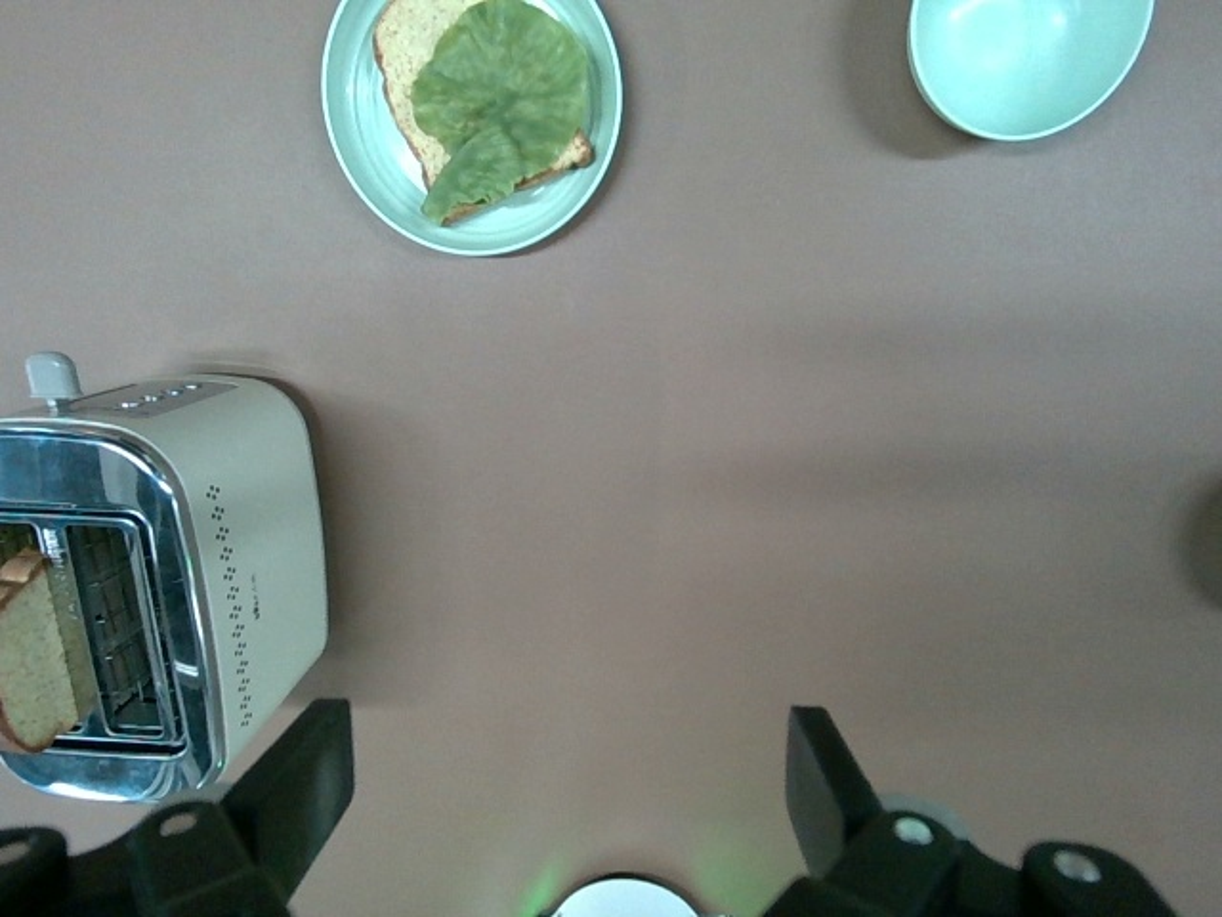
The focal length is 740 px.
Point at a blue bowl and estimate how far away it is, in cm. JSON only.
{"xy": [1007, 67], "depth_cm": 46.7}
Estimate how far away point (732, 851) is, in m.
0.66
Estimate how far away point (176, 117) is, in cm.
51.7
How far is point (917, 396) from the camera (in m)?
0.54
